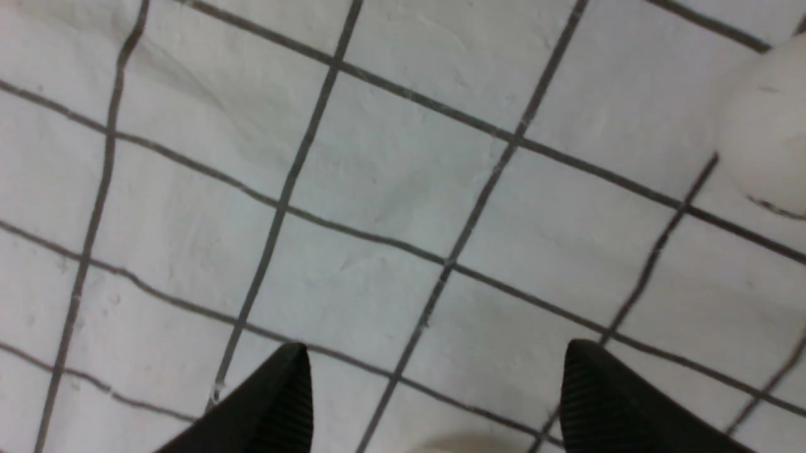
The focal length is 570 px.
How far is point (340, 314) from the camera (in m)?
0.16
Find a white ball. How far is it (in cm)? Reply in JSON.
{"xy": [762, 107], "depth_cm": 11.2}
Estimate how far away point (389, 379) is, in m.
0.17
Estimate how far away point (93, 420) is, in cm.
18.0
